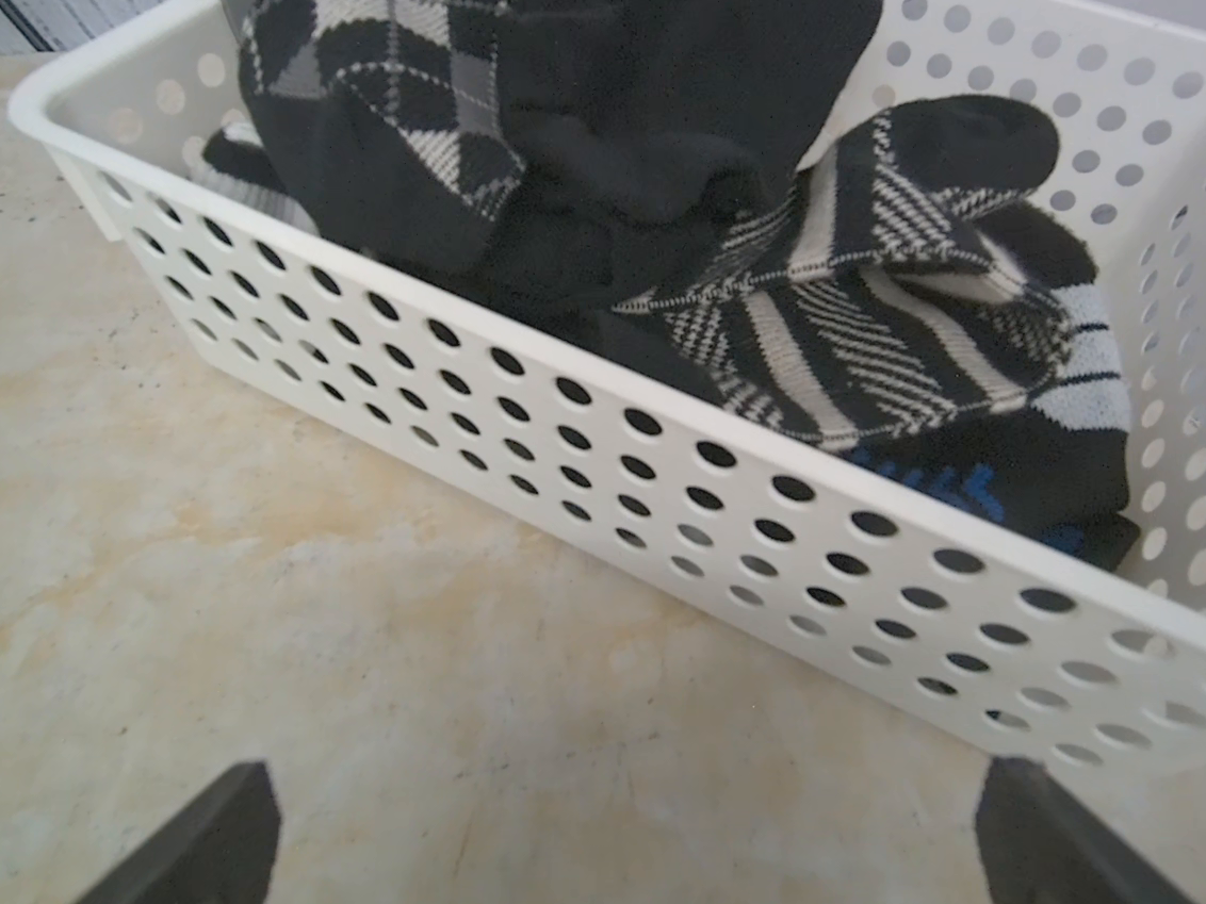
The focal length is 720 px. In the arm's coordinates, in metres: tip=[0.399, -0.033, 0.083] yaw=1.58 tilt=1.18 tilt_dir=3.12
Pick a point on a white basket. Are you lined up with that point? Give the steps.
White basket: at (1048, 660)
Spot straight below the gripper: (616, 871)
Gap right in the picture ≈ 0.070 m
Gap up in the picture ≈ 0.021 m
Picture right, in the arm's axes = (cos(yaw), sin(yaw)) = (cos(1.58), sin(1.58)) = (-0.009, 1.000)
Picture up, in the arm's axes = (-sin(yaw), cos(yaw)) = (-1.000, -0.009)
Move = gap right * picture right + gap up * picture up = 0.070 * (-0.009, 1.000) + 0.021 * (-1.000, -0.009) = (-0.022, 0.070) m
Goal = tip + move = (0.399, -0.033) + (-0.022, 0.070) = (0.377, 0.037) m
Distance to move = sqrt((-0.022)^2 + 0.070^2) = 0.073 m
Lined up (within 0.02 m)? 0.073 >= 0.02, so no
